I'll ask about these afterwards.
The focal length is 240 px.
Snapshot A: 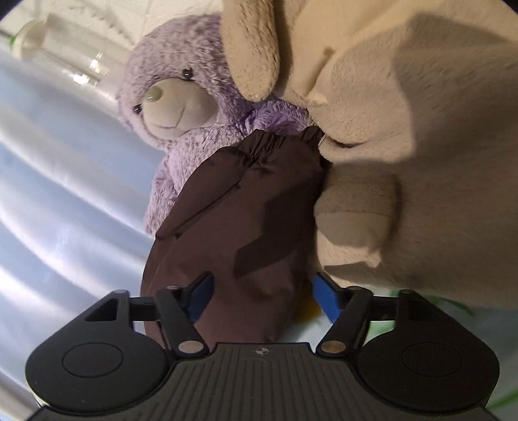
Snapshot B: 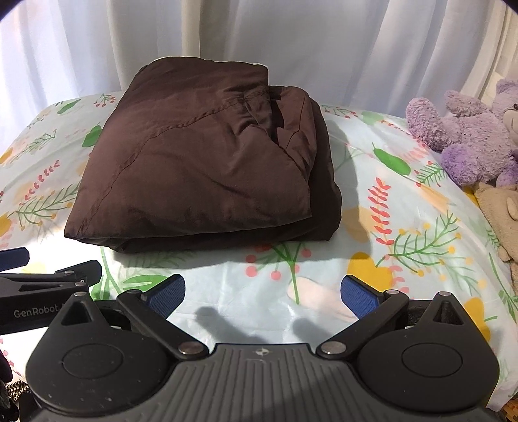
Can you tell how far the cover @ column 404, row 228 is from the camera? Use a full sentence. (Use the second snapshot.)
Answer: Relative to the camera, the cover @ column 404, row 228 sits at a depth of 27.1 cm.
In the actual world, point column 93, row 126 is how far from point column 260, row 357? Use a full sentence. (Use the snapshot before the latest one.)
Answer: Measured in 3D, the distance from point column 93, row 126 to point column 260, row 357 is 59.2 cm.
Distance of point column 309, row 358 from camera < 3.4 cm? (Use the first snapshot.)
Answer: No.
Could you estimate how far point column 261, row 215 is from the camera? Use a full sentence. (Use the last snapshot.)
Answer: In camera coordinates, point column 261, row 215 has a depth of 18.1 cm.
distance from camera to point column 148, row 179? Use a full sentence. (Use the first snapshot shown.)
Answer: Point column 148, row 179 has a depth from the camera of 47.4 cm.
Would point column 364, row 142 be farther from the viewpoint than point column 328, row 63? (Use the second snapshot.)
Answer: No.
